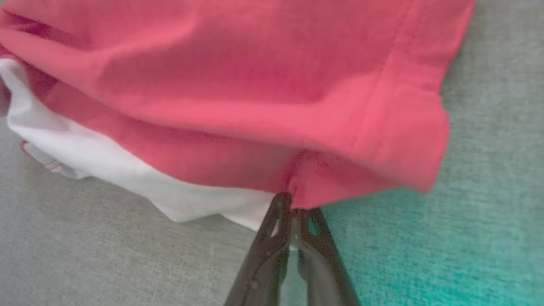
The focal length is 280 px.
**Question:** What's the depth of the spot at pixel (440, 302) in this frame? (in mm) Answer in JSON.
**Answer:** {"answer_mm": 71}

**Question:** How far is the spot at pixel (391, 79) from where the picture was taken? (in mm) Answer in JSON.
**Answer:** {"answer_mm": 88}

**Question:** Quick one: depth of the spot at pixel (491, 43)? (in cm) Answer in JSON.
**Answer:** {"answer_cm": 8.9}

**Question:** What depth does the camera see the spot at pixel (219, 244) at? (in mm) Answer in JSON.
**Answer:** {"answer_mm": 107}

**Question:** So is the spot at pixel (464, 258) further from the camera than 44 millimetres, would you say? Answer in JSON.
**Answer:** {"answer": true}

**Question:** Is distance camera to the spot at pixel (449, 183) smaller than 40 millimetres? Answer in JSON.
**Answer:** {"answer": false}

